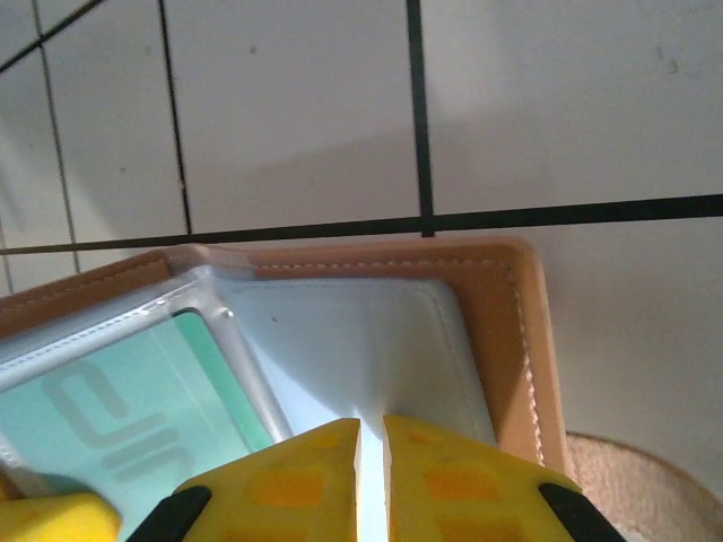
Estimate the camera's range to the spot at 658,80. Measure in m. 0.081 metres
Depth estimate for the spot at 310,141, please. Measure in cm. 13.0 centimetres
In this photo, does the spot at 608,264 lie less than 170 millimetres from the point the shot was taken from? yes
